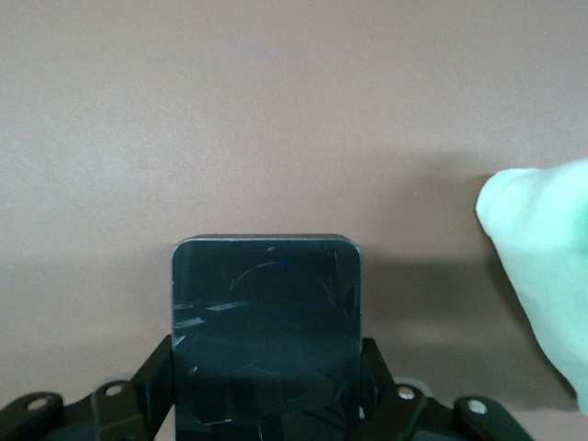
(1) Camera-to-black phone located at column 267, row 313 range?
Solution: Along the camera's viewing axis, the black phone located at column 267, row 313 is 13.3 centimeters out.
(2) Give me the range from the camera to the spot at pixel column 75, row 299.
Solution: From the lens, the spot at pixel column 75, row 299 is about 17.4 centimeters away.
(3) Tell me how far into the scene the spot at pixel column 299, row 351 sits, measured from the camera.
Solution: The spot at pixel column 299, row 351 appears at a camera distance of 13.3 centimeters.
